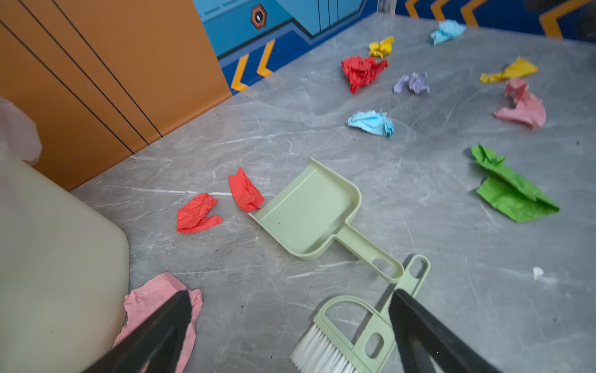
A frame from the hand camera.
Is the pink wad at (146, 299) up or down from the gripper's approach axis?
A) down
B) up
A) down
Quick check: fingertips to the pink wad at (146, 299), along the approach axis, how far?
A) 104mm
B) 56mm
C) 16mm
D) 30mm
A) 104mm
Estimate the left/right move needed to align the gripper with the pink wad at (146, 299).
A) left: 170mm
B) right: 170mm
A) left: 170mm
